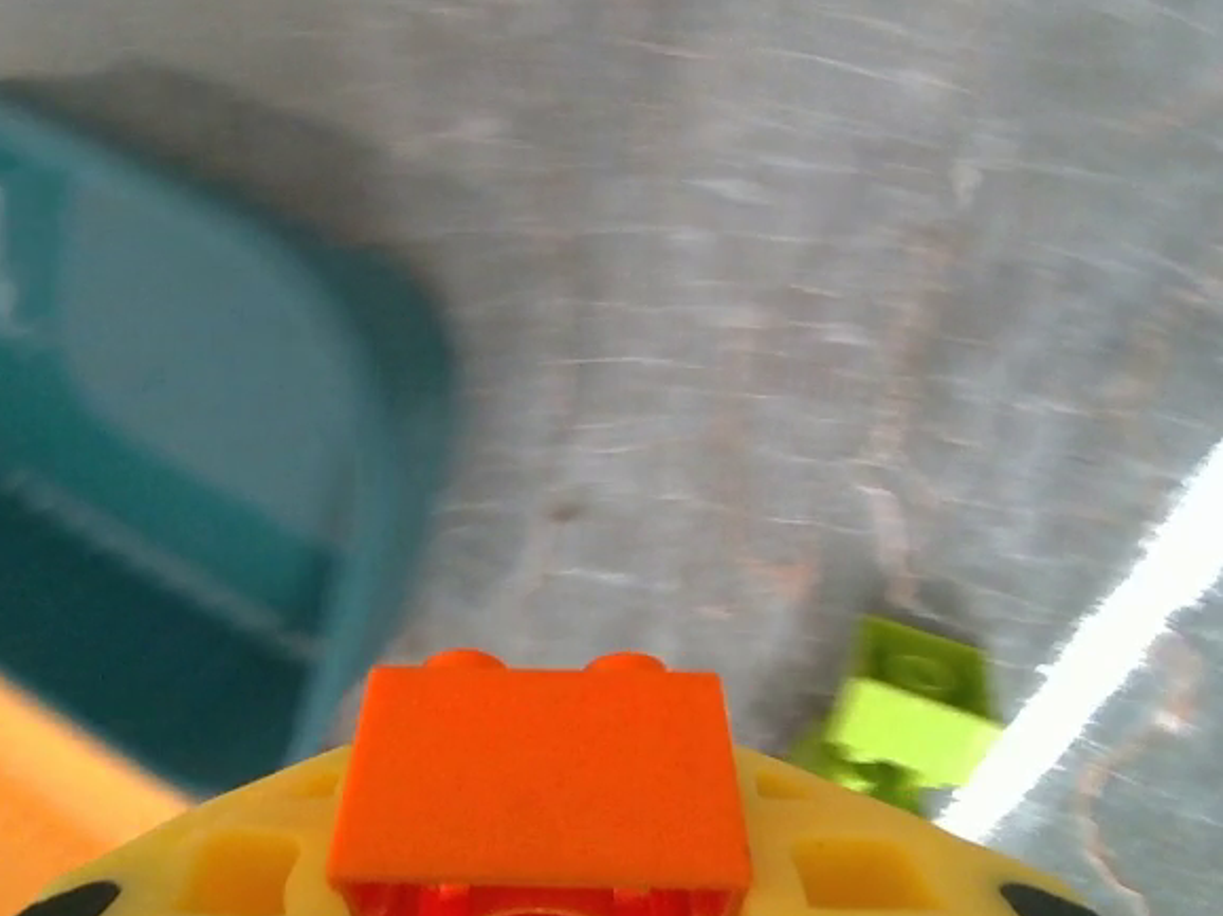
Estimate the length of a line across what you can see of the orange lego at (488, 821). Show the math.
Real span ≈ 3.1 cm
Opposite edges: (337, 821), (743, 821)
Span in pixels = 743 - 337 = 406 px
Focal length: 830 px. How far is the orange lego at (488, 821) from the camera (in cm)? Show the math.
Distance = focal length × real span / span in pixels = 830 × 3.1 / 406 = 6.3 cm
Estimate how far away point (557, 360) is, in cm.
22.1
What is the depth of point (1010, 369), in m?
0.182
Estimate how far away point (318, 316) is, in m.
0.166
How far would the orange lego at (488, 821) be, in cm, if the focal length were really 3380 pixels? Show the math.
Distance = focal length × real span / span in pixels = 3380 × 3.1 / 406 = 25.8 cm
